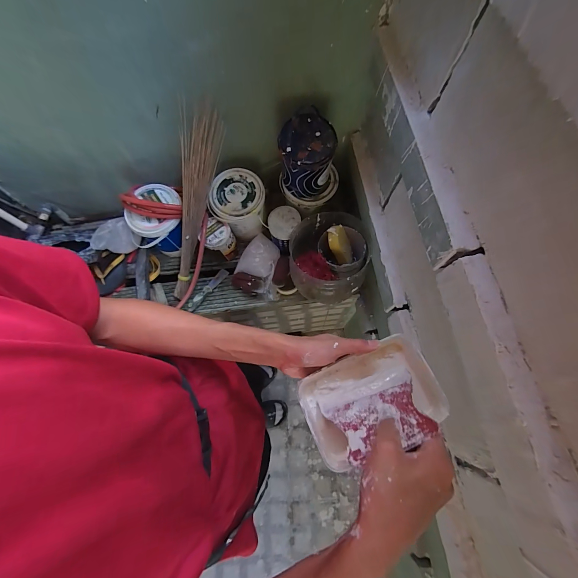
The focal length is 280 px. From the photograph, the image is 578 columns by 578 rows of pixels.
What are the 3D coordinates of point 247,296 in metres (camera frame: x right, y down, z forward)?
(-0.145, 0.027, 0.972)

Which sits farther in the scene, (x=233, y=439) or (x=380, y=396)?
(x=233, y=439)

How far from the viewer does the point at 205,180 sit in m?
0.81

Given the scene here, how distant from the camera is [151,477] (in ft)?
0.79

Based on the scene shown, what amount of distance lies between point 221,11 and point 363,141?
454 millimetres

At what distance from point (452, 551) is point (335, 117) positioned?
3.455ft

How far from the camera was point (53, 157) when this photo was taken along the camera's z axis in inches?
31.36

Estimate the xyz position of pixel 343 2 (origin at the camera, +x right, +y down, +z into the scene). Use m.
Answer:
(0.110, -0.577, 0.559)

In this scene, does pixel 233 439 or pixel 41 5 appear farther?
pixel 41 5

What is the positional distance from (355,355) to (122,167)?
0.90 metres

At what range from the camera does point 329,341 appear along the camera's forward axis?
35.0 cm

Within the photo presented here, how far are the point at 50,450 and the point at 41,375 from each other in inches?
1.83

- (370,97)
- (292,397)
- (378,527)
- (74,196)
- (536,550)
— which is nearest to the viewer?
(378,527)

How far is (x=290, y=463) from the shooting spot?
49.39 inches

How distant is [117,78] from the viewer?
2.161 feet

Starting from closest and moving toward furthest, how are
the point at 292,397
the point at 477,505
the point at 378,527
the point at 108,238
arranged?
the point at 378,527 → the point at 477,505 → the point at 108,238 → the point at 292,397

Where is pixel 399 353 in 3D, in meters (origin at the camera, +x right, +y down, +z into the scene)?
(0.153, 0.089, 0.384)

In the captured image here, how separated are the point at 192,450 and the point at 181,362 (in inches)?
5.00

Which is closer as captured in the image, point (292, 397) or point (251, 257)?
point (251, 257)

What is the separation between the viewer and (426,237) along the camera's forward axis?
0.49 meters

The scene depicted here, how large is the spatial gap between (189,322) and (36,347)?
0.19 metres

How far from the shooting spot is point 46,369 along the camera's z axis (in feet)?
0.60

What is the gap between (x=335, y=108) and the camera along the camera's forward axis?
78.9 centimetres
